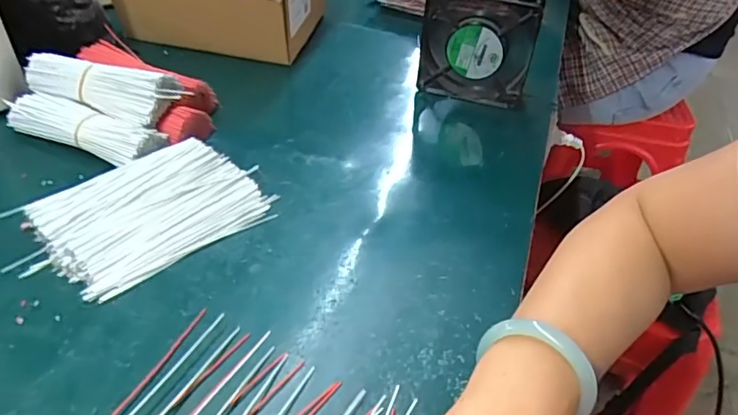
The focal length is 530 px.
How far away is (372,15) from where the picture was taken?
78.4cm

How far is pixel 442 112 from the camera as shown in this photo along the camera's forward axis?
59.5 cm

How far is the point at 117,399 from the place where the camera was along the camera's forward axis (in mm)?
320

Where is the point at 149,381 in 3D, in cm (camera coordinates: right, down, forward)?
(-13.2, 10.5, 32.7)

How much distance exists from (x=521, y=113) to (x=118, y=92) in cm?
40.6

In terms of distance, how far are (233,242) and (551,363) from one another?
25.1cm

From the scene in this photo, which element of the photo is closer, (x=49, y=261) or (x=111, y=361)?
(x=111, y=361)

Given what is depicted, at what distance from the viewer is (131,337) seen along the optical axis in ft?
1.147

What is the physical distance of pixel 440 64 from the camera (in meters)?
0.587

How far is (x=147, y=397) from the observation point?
1.048ft

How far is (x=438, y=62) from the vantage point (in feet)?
1.919

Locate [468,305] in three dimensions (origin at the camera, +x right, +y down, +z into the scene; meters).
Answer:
(0.073, 0.071, 0.382)

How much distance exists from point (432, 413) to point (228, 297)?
0.161 metres

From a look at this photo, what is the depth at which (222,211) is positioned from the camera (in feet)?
1.417

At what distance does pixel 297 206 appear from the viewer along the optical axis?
449 millimetres

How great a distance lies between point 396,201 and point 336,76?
0.226 m

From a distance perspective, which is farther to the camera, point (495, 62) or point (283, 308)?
point (495, 62)

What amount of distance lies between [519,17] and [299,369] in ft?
1.325

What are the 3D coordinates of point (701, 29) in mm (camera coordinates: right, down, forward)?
(625, -335, 955)

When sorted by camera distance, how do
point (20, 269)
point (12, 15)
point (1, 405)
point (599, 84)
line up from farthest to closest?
point (599, 84) → point (12, 15) → point (20, 269) → point (1, 405)

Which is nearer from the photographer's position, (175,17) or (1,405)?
(1,405)

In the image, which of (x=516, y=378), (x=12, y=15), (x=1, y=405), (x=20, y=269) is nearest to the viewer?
(x=516, y=378)

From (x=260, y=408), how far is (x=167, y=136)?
26.9cm
